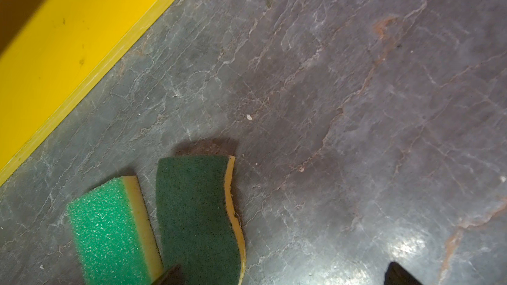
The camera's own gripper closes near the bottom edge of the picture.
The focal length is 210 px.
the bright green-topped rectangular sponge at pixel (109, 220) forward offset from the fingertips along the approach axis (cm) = 9
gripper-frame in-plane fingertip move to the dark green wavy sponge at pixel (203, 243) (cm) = left: 6; down: 4
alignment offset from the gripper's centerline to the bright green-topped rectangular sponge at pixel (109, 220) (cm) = left: 16; down: 5
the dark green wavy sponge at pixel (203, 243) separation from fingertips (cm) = 9
